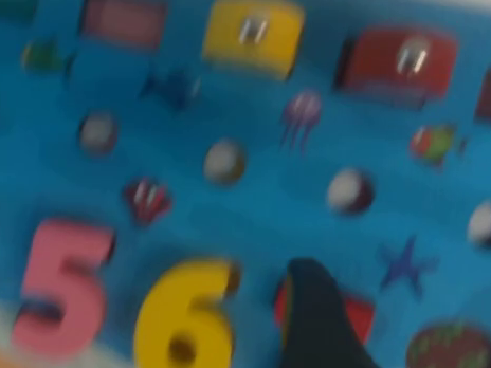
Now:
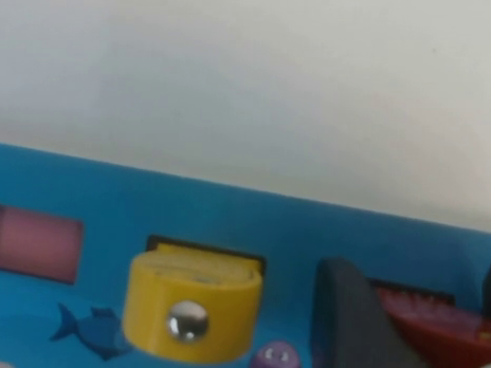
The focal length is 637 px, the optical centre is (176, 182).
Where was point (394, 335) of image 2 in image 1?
on the gripper
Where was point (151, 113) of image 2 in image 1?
out of view
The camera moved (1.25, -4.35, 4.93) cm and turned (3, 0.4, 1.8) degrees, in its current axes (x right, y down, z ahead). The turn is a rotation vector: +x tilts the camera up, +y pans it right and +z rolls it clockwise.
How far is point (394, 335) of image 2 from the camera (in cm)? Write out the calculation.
Match in image 1: it moves with the camera, so can't triangulate
Estimated depth ~ 8.5 cm
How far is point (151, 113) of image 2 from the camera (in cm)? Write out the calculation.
Match in image 1: out of view, so can't triangulate
Estimated depth ~ 14.5 cm
